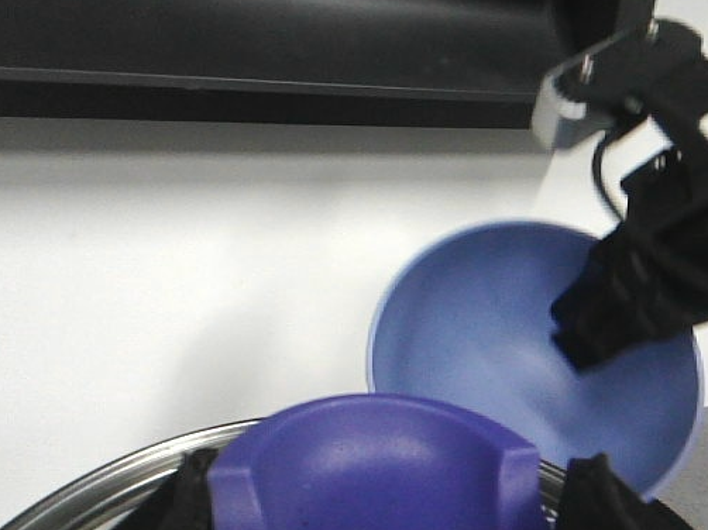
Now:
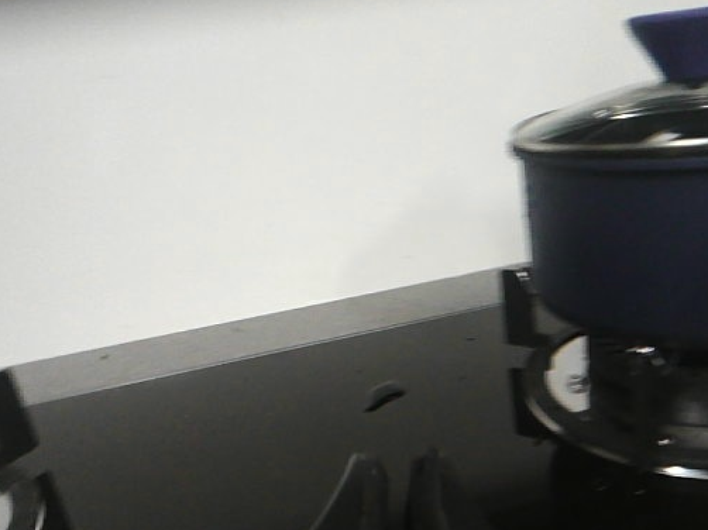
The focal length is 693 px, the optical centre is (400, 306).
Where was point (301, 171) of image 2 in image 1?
[78, 407]
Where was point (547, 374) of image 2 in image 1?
out of view
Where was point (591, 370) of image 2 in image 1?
out of view
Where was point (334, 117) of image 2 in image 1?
[130, 349]
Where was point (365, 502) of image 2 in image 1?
on the gripper
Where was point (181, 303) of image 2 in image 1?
out of view
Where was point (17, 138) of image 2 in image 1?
out of view
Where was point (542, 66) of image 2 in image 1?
[373, 307]
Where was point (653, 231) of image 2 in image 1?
out of view
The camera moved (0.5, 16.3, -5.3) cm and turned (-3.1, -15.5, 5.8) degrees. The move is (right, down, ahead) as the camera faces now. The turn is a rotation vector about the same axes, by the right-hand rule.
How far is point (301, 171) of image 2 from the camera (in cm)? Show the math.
In image 1: (78, 407)
Lens distortion: small
With the camera's turn undone = (78, 407) rotated by (3.1, 15.5, -5.8) degrees = (295, 383)
Parallax in y = 383 - 171 = 212 px
Pixels from centre = 383 - 306 = 77 px
Depth = (focal length × move down - pixels from centre × move ahead) / parallax = (693 × 16.3 - 77 × (-5.3)) / 212 = (11295.9 - (-408.1)) / 212 = 11704 / 212 = 55.2 cm
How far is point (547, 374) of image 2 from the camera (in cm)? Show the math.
In image 1: out of view, so can't triangulate
Estimated depth ≈ 39.6 cm
